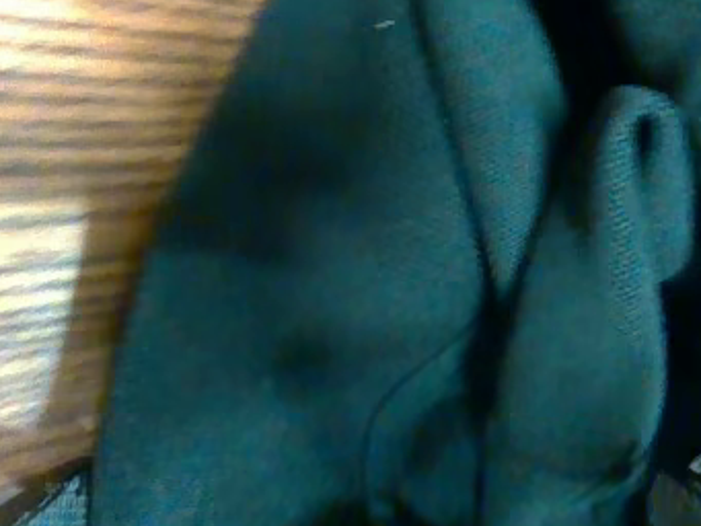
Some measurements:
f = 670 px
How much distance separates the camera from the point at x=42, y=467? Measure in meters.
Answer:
0.094 m
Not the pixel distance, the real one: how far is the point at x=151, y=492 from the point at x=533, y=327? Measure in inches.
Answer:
2.4 in
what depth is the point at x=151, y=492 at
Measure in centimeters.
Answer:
9.8 cm
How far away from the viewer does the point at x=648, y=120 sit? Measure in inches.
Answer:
3.4 in
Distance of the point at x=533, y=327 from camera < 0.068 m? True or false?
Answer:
false
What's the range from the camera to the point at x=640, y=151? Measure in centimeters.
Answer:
8.7 cm
